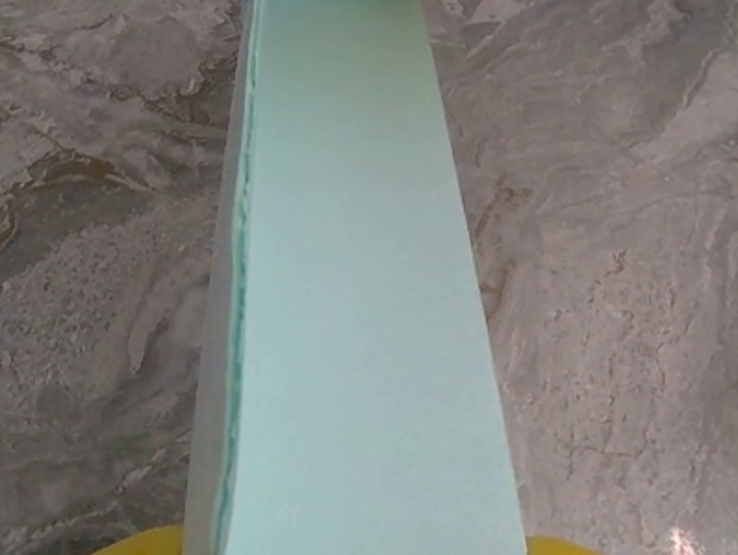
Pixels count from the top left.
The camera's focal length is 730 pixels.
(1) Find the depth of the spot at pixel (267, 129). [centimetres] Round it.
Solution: around 13cm
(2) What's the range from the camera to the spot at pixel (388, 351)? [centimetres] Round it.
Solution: around 10cm
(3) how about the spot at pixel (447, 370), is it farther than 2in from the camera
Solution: yes
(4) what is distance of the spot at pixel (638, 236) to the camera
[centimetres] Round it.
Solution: around 28cm
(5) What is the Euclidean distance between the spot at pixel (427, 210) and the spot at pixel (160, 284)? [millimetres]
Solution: around 144mm
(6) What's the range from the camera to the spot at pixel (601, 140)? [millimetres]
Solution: around 312mm
